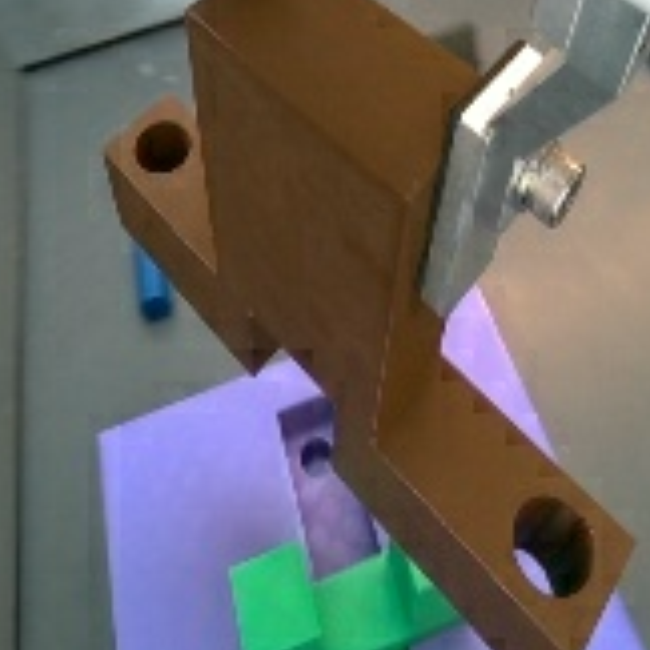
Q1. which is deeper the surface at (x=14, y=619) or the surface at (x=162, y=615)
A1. the surface at (x=14, y=619)

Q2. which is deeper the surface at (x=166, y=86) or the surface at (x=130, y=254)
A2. the surface at (x=166, y=86)

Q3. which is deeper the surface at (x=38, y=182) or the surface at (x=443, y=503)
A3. the surface at (x=38, y=182)

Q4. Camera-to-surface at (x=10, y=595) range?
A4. 358 mm

